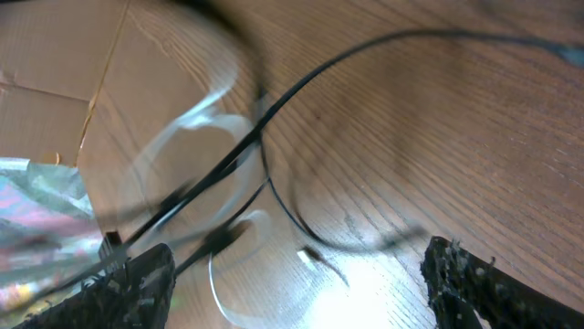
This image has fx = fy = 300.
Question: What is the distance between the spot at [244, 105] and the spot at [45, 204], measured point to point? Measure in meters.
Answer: 0.87 meters

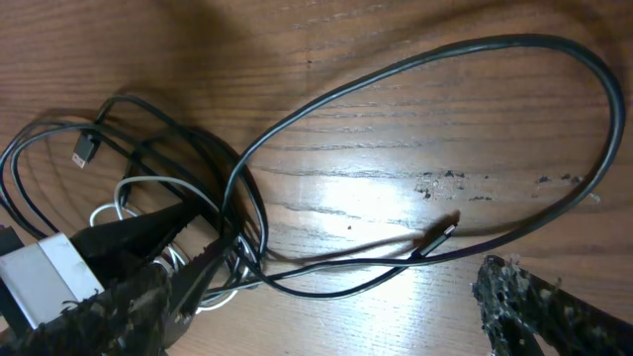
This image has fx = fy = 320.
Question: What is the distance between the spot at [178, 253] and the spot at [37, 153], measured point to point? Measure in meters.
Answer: 0.18 meters

